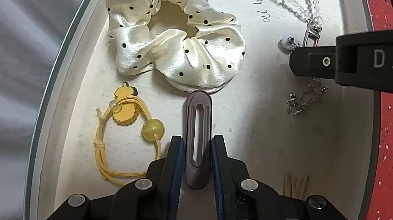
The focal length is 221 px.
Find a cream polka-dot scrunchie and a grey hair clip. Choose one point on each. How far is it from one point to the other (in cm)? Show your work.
Cream polka-dot scrunchie: at (174, 28), depth ≈ 13.7 cm
Grey hair clip: at (196, 138), depth ≈ 12.9 cm
Difference in the image plane ≈ 7.0 cm
Depth difference = 13.7 − 12.9 = 0.8 cm
Distance = √(difference in the image plane² + depth difference²) = √(7.0² + 0.8²) = 7.0 cm
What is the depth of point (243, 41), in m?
0.14
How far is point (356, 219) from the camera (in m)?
0.10
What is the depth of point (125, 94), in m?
0.13
